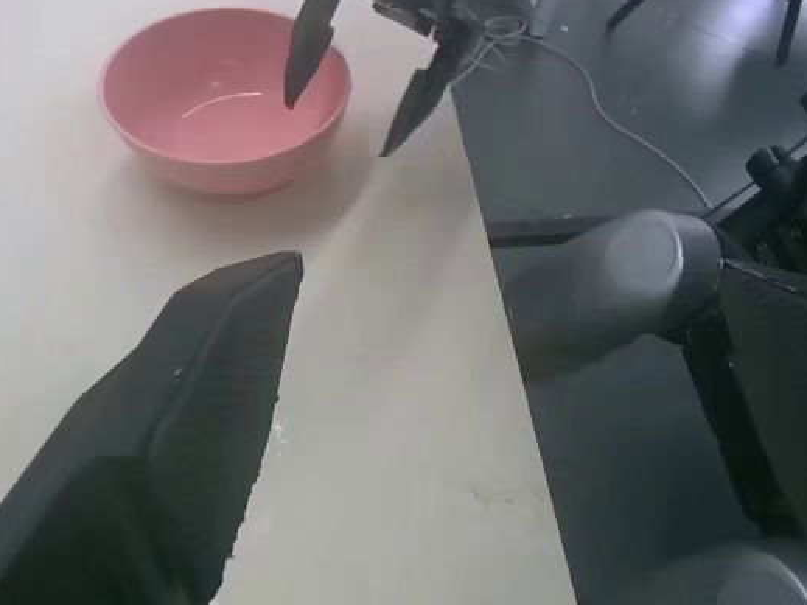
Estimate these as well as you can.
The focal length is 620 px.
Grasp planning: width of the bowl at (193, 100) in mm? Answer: 130
